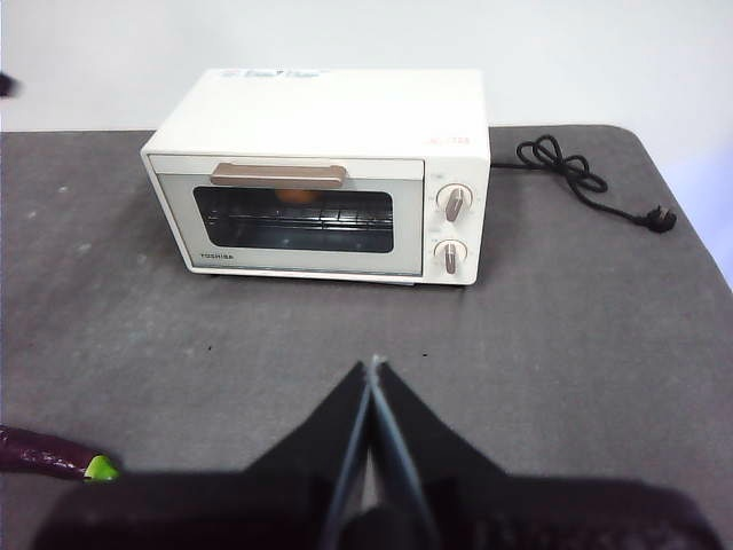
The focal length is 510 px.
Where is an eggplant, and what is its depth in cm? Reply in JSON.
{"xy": [29, 452], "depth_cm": 47.2}
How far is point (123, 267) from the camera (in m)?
0.703
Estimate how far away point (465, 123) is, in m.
0.548
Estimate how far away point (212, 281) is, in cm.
67.9
